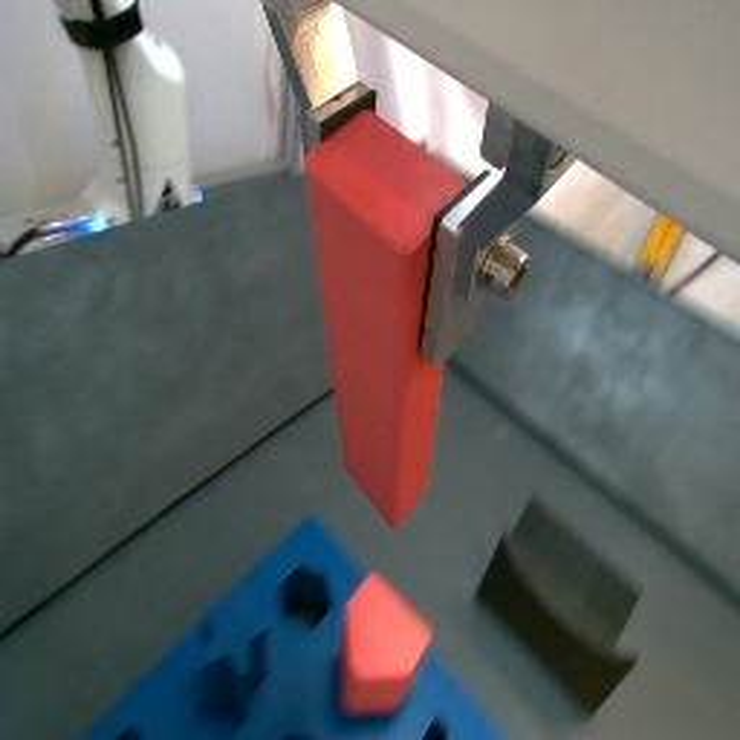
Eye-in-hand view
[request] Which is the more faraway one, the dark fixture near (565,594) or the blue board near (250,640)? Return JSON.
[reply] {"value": "dark fixture"}
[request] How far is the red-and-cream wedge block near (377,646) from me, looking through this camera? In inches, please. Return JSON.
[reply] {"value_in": 11.5}
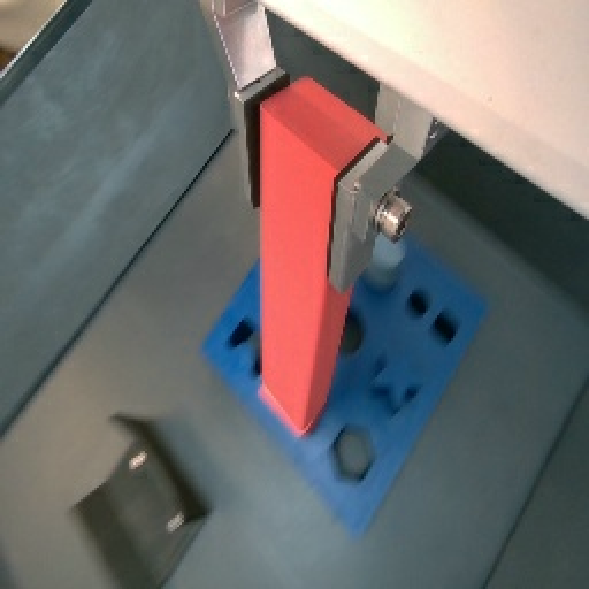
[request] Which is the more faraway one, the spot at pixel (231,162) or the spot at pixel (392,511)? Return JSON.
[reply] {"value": "spot at pixel (231,162)"}
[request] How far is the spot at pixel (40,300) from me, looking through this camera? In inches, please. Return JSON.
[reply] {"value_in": 18.9}
